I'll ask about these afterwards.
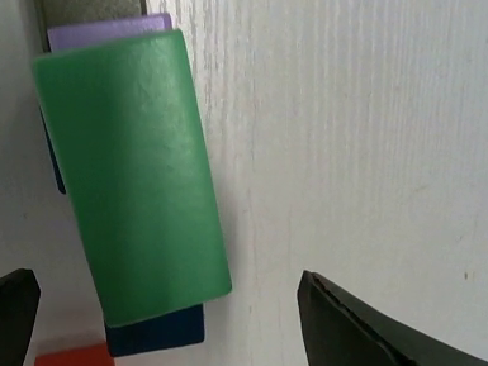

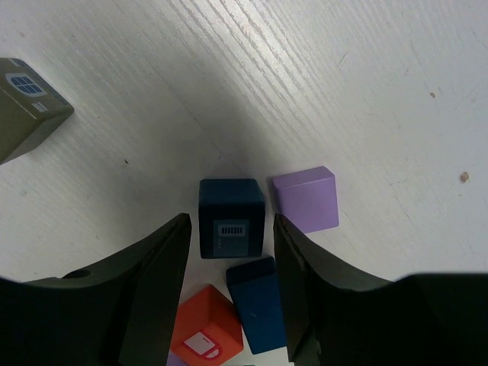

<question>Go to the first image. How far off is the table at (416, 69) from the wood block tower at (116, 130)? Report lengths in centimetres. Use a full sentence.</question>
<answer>The distance separating the wood block tower at (116, 130) and the table at (416, 69) is roughly 14.1 centimeters.</answer>
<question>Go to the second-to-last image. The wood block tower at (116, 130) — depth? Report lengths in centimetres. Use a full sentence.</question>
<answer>From where the picture was taken, the wood block tower at (116, 130) is about 9.5 centimeters away.</answer>
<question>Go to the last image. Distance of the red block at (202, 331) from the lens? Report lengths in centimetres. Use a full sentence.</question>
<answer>Looking through the camera, the red block at (202, 331) is about 15.6 centimeters away.</answer>
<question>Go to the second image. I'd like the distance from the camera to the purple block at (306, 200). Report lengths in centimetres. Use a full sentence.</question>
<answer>The purple block at (306, 200) appears at a camera distance of 15.0 centimeters.</answer>
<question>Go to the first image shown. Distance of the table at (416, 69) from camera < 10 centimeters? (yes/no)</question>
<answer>no</answer>
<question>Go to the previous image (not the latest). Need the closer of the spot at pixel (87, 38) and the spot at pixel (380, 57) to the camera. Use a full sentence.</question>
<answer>Out of the spot at pixel (87, 38) and the spot at pixel (380, 57), closest to the camera is the spot at pixel (87, 38).</answer>
